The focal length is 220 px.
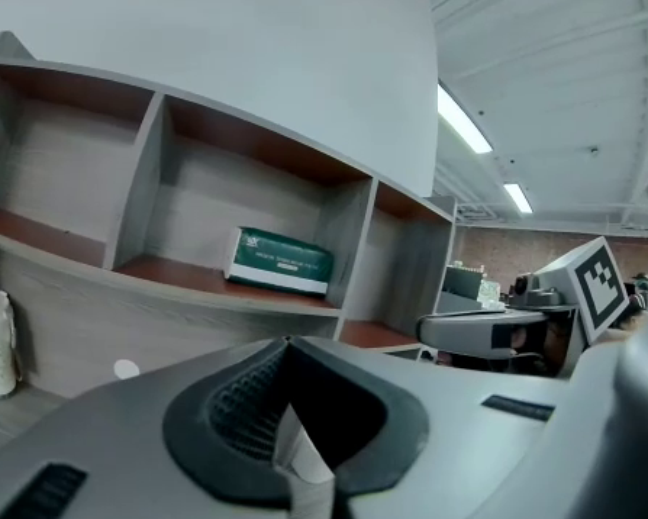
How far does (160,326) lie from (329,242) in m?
0.335

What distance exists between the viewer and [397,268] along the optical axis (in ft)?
1.868

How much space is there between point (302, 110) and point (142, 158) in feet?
1.020

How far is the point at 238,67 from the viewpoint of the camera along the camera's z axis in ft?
0.929

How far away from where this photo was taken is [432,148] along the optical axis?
0.615 metres

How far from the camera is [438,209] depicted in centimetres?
42.6

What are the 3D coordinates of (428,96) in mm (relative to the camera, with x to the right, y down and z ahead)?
(362, -511, 585)

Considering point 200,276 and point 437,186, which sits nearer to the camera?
point 200,276

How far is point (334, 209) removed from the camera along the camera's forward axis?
15.42 inches

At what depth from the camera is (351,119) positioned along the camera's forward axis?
17.02 inches

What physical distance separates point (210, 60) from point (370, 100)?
370mm

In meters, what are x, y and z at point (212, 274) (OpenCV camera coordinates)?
(-0.165, 0.026, 0.300)

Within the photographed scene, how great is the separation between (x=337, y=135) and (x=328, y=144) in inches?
1.26

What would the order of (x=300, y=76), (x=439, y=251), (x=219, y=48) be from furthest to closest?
1. (x=439, y=251)
2. (x=300, y=76)
3. (x=219, y=48)

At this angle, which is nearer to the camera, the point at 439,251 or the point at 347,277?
the point at 347,277

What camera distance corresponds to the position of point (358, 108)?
439mm

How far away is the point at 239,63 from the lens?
282 millimetres

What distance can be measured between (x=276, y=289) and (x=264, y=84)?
0.367 meters

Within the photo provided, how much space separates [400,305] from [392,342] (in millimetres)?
133

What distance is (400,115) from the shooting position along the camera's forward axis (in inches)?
20.42

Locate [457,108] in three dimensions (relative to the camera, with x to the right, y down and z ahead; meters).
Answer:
(1.131, -1.166, 1.442)

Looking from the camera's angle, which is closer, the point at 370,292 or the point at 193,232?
the point at 193,232

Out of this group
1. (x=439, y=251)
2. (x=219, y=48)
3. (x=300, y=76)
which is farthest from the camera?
(x=439, y=251)
